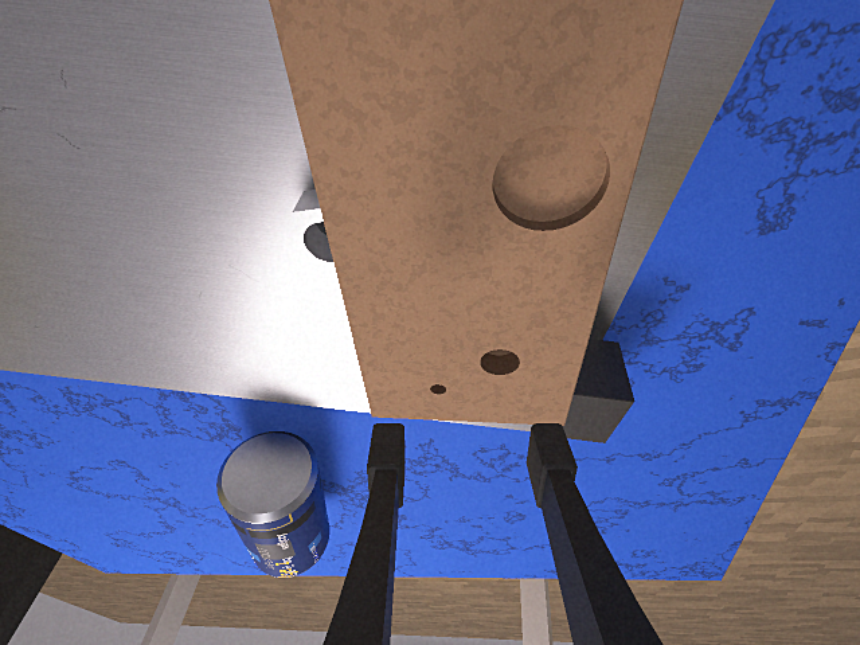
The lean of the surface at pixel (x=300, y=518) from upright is 38 degrees.
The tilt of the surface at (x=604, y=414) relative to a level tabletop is 0 degrees.
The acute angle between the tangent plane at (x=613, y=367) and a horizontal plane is 90 degrees.
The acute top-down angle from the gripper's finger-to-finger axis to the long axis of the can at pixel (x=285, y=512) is 85 degrees.
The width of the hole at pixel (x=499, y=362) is 13mm.
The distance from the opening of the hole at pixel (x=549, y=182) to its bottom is 4mm.
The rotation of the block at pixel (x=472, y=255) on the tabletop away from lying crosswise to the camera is 87 degrees.
